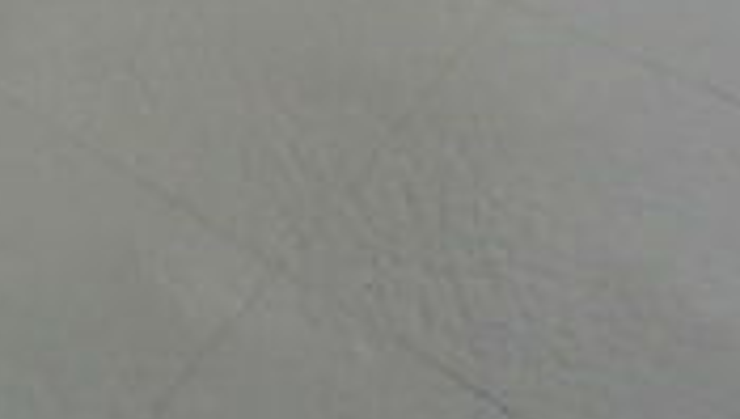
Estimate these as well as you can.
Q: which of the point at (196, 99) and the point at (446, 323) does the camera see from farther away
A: point at (196, 99)
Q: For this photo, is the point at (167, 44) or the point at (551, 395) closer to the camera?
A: point at (551, 395)
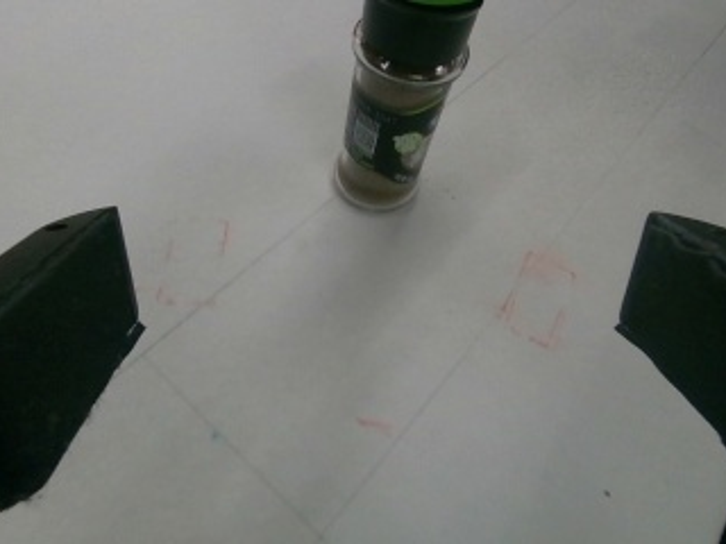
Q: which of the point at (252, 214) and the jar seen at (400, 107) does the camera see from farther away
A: point at (252, 214)
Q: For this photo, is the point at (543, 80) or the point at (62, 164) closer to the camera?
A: point at (62, 164)
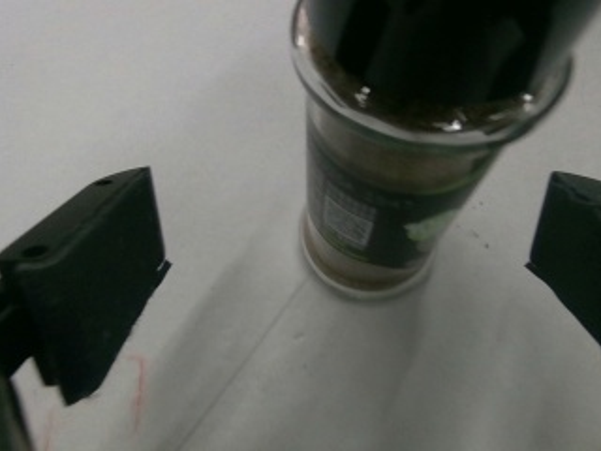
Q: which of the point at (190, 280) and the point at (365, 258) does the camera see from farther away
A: point at (190, 280)
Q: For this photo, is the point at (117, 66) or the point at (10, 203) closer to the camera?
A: point at (10, 203)
